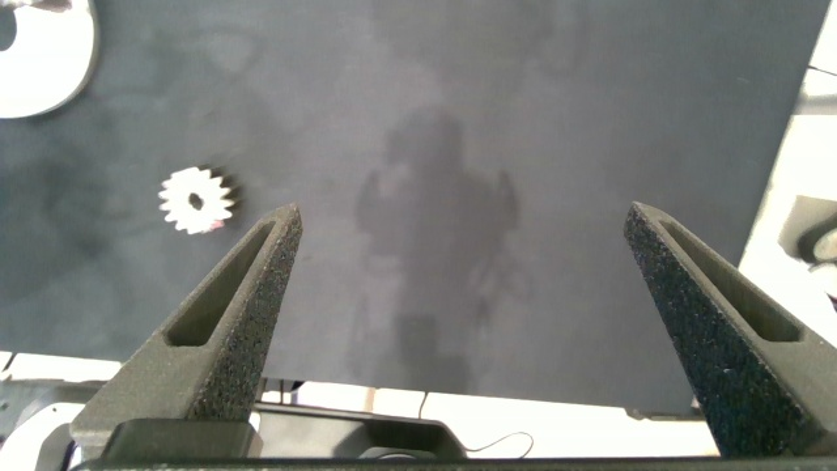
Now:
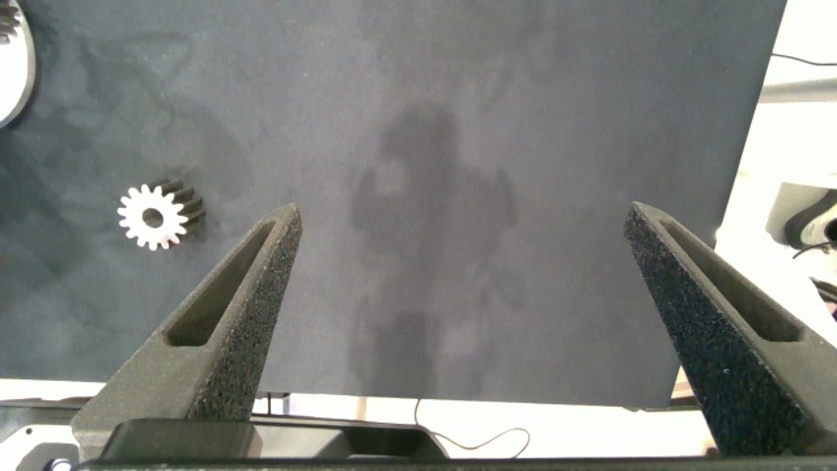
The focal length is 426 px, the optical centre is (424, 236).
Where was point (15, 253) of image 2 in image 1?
[58, 231]
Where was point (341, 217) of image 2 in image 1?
[379, 208]
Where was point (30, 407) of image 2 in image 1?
[55, 387]
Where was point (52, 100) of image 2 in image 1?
[109, 81]
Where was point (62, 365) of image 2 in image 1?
[95, 344]
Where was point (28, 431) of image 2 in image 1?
[53, 409]
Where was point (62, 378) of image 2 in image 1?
[93, 357]
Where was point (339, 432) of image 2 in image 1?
[360, 424]
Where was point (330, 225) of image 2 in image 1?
[367, 216]
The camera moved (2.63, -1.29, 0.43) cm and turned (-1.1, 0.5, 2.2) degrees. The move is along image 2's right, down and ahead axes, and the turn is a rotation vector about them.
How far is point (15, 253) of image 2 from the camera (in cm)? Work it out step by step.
In image 1: (58, 231)
Lens distortion: small
With the camera's turn undone = (58, 231) rotated by (1.1, -0.5, -2.2) degrees = (51, 237)
Shift in x = 51 - 15 = 36 px
Pixels from centre = 51 - 424 = -373 px
Depth = (focal length * move right - pixels from centre * move ahead) / shift = (426 * 2.63 - (-373) * 0.43) / 36 = (1120.38 - (-160.39)) / 36 = 1280.77 / 36 = 35.6 cm
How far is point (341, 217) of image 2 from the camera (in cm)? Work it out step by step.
In image 1: (379, 208)
Lens distortion: small
With the camera's turn undone = (379, 208) rotated by (1.1, -0.5, -2.2) degrees = (374, 202)
Shift in x = 374 - 341 = 33 px
Pixels from centre = 374 - 424 = -50 px
Depth = (focal length * move right - pixels from centre * move ahead) / shift = (426 * 2.63 - (-50) * 0.43) / 33 = (1120.38 - (-21.5)) / 33 = 1141.88 / 33 = 34.6 cm
